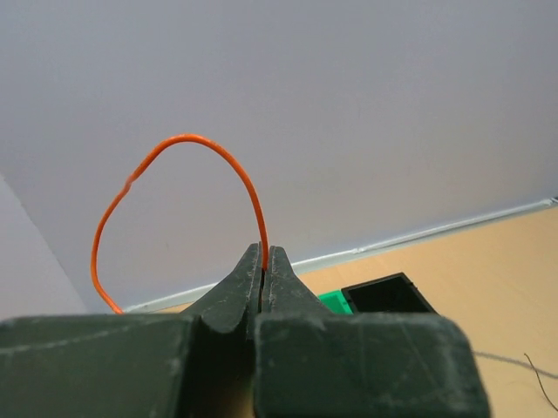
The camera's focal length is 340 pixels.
Looking through the camera, the surface at (417, 113) is about 67.5 cm away.
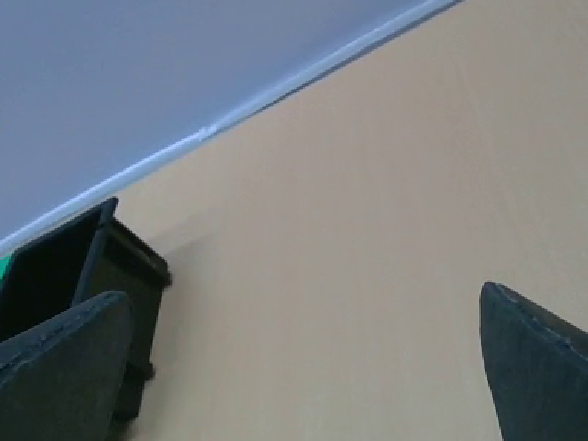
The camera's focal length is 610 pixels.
Looking through the camera, the surface at (58, 9) is about 58.9 cm away.
